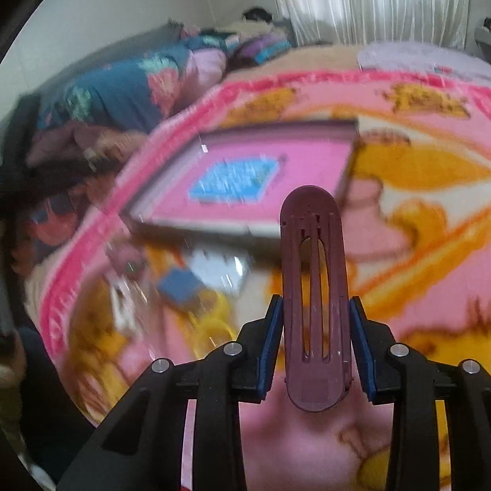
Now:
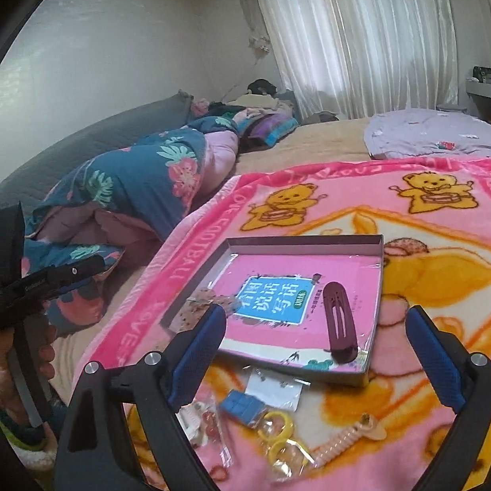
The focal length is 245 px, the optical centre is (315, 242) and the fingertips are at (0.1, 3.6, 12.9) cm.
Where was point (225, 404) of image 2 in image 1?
[162, 285]
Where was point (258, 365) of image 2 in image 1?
[206, 244]
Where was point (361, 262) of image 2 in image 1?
[331, 143]
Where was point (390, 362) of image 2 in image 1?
[355, 242]
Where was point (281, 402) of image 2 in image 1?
[223, 282]
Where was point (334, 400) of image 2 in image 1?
[281, 280]
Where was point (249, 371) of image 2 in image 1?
[195, 251]
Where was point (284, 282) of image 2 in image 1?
[248, 164]
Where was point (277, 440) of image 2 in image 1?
[206, 326]
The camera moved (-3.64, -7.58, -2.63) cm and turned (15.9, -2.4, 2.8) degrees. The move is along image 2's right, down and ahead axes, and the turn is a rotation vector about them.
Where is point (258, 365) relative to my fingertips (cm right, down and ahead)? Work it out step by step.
In image 1: (206, 244)
Lens distortion: too large to triangulate
Depth: about 24.4 cm
Right of the camera: about -6.3 cm
Down from the camera: about 13.8 cm
From the fingertips = (right, down, depth) - fingertips = (-6.3, 13.8, 24.4) - (0.1, 3.6, 12.9) = (-6.4, 10.2, 11.5) cm
Between the fingers? no
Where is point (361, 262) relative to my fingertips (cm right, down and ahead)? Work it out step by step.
In image 1: (331, 143)
Lens distortion: too large to triangulate
Depth: about 38.1 cm
Right of the camera: about 7.3 cm
Down from the camera: about 3.2 cm
From the fingertips = (right, down, depth) - fingertips = (7.3, 3.2, 38.1) - (0.1, 3.6, 12.9) = (7.2, -0.4, 25.2) cm
Between the fingers? no
